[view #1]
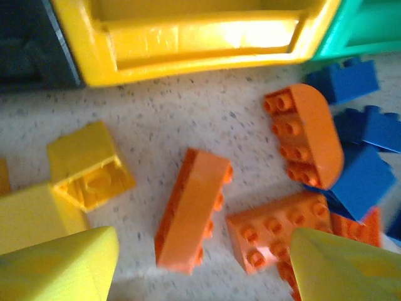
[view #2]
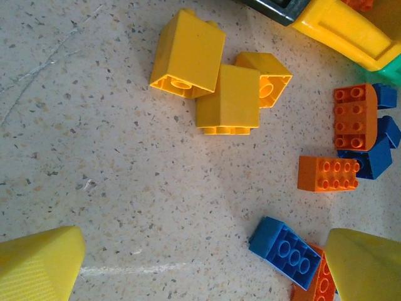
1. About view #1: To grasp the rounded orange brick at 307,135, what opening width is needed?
35 mm
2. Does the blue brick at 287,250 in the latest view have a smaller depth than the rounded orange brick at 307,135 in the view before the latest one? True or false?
false
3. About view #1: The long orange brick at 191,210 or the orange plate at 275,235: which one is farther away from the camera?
the orange plate
